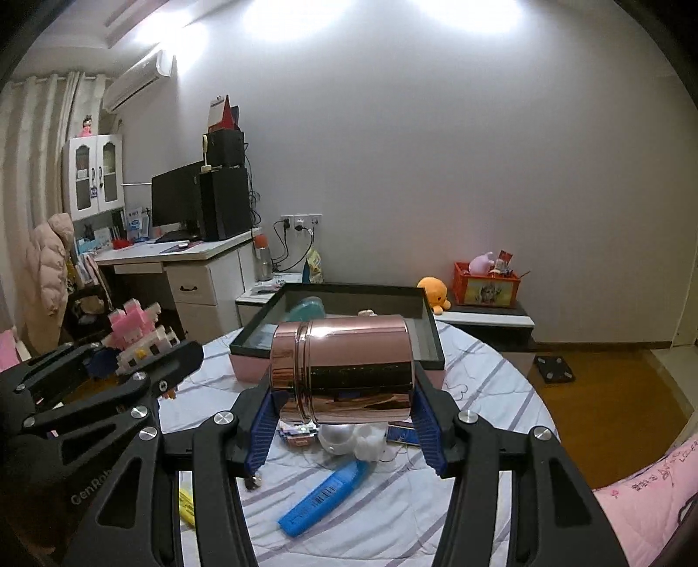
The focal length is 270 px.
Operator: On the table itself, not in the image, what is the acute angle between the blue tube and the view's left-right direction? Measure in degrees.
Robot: 51
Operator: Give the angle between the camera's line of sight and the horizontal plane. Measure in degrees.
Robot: 22
